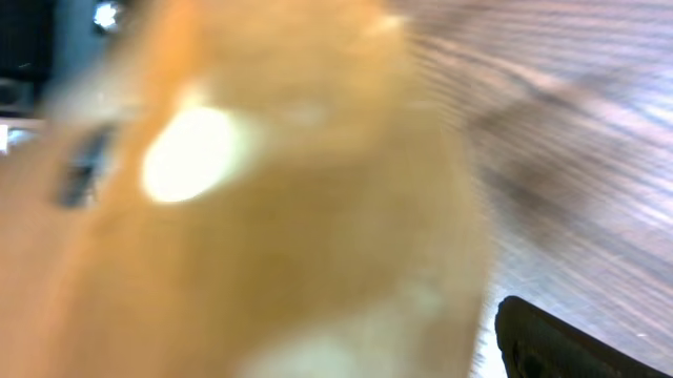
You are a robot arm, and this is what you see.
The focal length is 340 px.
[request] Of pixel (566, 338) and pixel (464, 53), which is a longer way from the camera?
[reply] My answer is pixel (464, 53).
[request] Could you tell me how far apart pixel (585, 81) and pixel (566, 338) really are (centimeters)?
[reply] The distance is about 20.4 cm.
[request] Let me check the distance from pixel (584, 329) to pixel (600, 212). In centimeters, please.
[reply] I'd say 7.5 cm.
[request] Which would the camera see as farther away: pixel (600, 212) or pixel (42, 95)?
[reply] The farther one is pixel (600, 212).
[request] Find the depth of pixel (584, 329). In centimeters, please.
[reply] Pixel (584, 329) sits about 21.5 cm away.
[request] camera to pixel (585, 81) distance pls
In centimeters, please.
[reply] Approximately 21.2 cm.
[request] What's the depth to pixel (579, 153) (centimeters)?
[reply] I'd say 21.4 cm.
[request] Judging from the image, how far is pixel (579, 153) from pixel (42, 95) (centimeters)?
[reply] Close to 26.6 cm.
